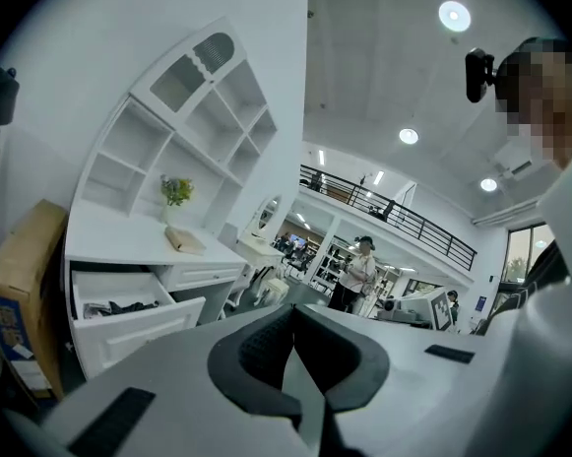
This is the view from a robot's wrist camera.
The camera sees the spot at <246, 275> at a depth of 6.3 ft.
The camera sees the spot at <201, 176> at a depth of 3.9 ft.
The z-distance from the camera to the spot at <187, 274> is 2.2 ft.
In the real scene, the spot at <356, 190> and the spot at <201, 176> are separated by 19.1 ft, point to point.
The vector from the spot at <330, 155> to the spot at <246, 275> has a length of 20.3 ft.
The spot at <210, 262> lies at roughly 2.6 ft from the camera.
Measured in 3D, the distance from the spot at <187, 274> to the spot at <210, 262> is 0.5 ft.
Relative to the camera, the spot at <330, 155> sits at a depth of 19.8 ft.
